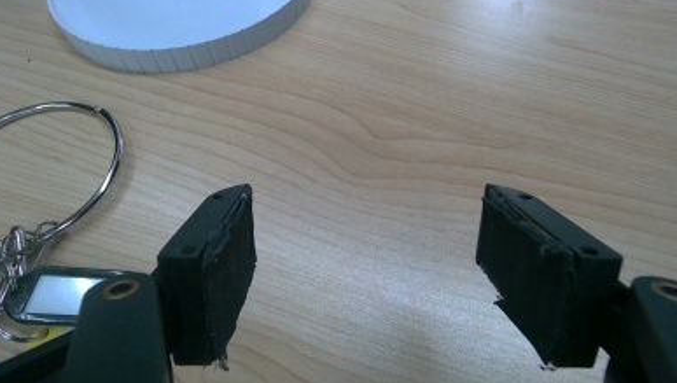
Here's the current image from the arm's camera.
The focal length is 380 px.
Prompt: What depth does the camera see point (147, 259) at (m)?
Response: 0.153 m

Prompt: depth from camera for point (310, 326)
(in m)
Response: 0.139 m

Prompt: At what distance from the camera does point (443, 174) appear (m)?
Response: 0.173 m

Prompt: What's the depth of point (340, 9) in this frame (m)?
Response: 0.240 m

